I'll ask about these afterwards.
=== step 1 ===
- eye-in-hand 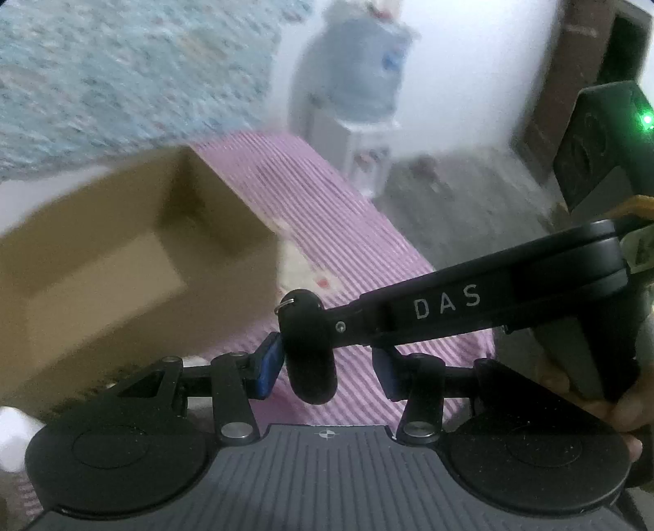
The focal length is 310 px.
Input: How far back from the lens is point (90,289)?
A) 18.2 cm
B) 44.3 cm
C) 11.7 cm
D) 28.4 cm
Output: D
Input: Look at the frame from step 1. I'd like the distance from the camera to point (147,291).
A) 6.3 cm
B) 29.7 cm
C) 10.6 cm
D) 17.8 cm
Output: B
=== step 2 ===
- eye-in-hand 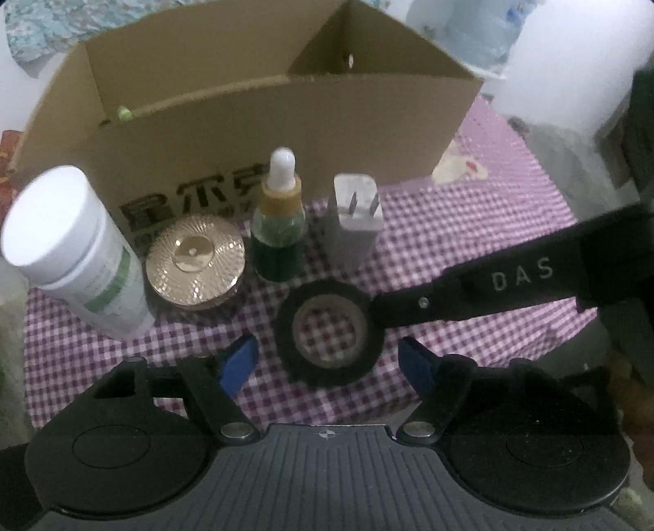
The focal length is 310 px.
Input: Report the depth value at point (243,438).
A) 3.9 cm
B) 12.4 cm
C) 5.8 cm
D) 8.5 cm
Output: C
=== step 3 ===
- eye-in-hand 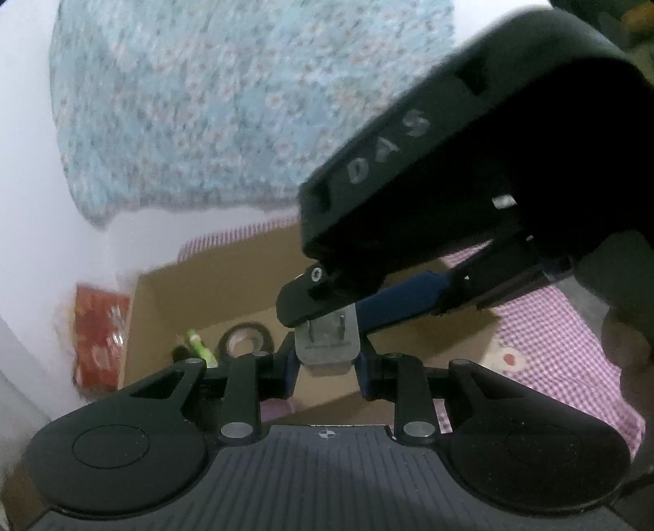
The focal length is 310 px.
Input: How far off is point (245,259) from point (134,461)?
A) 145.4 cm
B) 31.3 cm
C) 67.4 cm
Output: B
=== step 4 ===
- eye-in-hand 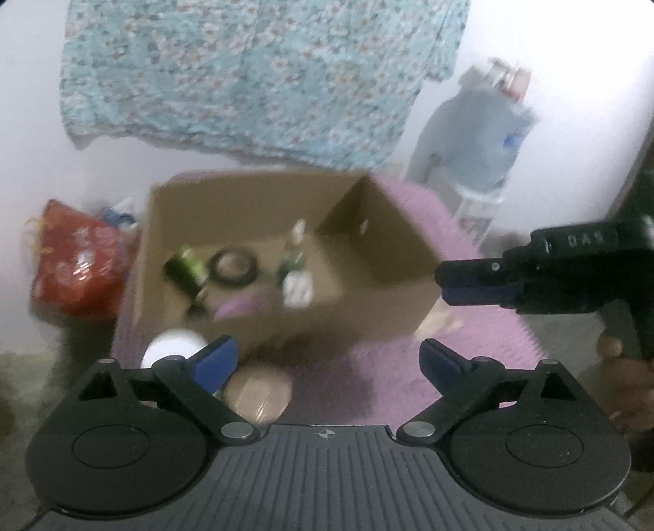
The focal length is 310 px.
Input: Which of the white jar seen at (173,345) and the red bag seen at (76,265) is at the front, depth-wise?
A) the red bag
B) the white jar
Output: B
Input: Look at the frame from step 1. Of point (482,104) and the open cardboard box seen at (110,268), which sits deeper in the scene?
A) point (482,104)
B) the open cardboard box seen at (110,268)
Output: A
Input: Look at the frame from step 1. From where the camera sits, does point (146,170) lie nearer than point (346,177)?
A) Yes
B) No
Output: A
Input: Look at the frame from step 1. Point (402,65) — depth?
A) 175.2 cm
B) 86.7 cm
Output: B
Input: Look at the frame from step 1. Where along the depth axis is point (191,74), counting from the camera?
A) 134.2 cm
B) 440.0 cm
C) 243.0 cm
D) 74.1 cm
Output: D
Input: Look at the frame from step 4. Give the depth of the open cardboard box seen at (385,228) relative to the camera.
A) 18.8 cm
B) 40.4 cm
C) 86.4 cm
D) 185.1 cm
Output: B
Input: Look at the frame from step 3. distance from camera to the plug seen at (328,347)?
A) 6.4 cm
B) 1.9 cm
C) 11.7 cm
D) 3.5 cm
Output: C
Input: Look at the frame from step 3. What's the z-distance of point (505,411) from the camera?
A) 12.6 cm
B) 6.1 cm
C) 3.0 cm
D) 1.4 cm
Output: B
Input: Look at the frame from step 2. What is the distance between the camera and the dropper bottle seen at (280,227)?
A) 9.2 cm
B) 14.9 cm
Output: B
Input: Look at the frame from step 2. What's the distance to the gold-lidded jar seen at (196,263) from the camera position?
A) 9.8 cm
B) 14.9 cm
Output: B
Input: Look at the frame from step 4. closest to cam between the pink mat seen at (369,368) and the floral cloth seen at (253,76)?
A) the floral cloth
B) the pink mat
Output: B
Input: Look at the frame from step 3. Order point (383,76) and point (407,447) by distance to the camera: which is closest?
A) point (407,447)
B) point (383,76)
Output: A
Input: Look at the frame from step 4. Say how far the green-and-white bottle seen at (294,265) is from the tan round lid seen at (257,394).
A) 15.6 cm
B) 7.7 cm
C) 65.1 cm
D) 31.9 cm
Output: A
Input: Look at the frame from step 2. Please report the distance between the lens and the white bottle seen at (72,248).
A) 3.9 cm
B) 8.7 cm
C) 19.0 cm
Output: B
